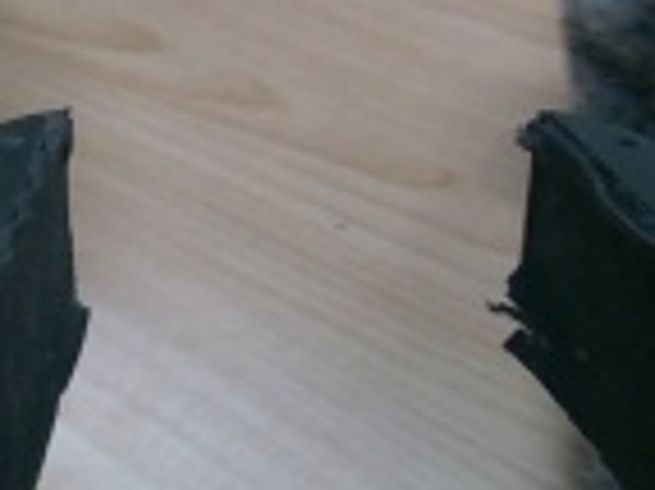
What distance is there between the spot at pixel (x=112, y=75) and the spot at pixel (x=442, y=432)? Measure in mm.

I'd say 120 mm.

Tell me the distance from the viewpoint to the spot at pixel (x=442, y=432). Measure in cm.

I'd estimate 19.9 cm.

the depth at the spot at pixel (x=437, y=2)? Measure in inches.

10.5 in.

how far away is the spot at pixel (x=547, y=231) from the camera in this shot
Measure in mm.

About 97 mm from the camera.

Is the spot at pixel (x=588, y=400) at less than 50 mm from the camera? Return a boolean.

false

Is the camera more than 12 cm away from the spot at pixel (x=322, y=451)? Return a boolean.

true

